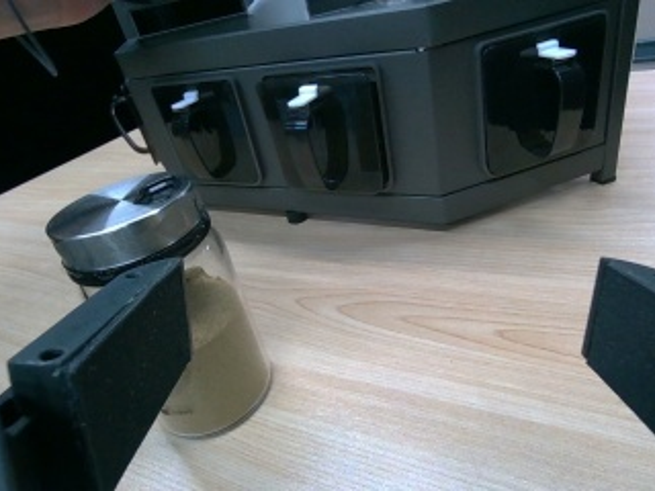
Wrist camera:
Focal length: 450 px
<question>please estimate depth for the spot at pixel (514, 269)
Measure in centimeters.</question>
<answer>Around 23.3 cm</answer>
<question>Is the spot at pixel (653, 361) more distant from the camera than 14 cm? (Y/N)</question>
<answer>N</answer>
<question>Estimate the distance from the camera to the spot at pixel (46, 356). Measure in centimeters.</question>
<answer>Around 6.3 cm</answer>
